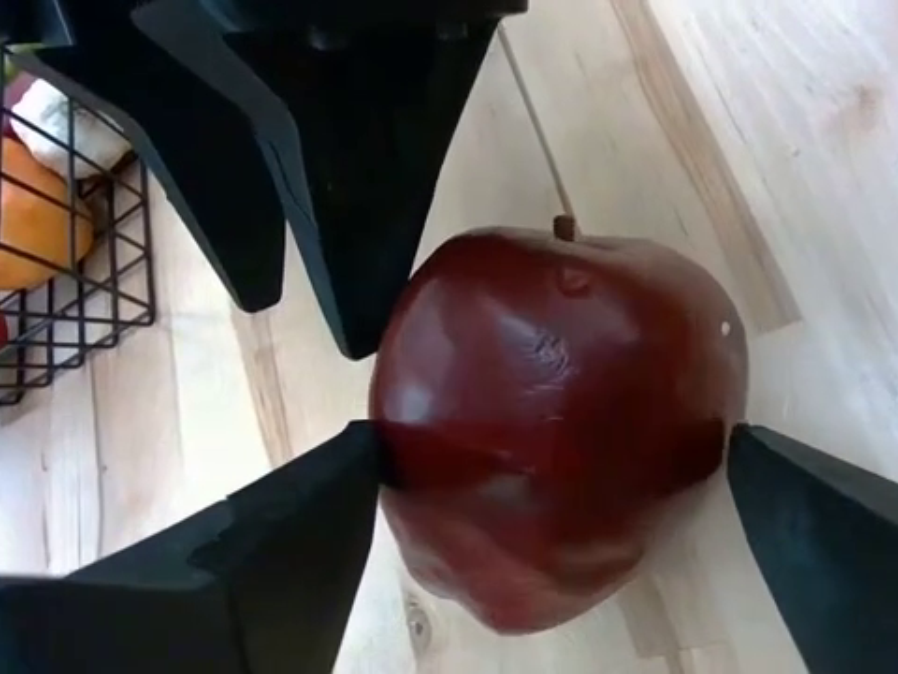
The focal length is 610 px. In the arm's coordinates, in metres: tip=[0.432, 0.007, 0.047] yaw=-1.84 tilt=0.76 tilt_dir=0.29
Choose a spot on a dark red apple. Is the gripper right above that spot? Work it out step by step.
Dark red apple: pixel (549, 422)
Spot straight below the gripper: (558, 448)
Error right in the picture ~ 0.007 m
Error up in the picture ~ 0.002 m
Picture right, in the arm's axes = (cos(yaw), sin(yaw)) = (cos(-1.84), sin(-1.84)) = (-0.266, -0.964)
Picture up, in the arm's axes = (-sin(yaw), cos(yaw)) = (0.964, -0.266)
Move = error right * picture right + error up * picture up = 0.007 * (-0.266, -0.964) + 0.002 * (0.964, -0.266) = (0.000, -0.007) m
New position = tip + move = (0.432, 0.007) + (0.000, -0.007) = (0.432, 0.000) m
Length of the move = sqrt(0.000**2 + (-0.007)**2) = 0.007 m
Lined up (within 0.02 m)? 0.007 < 0.02, so yes
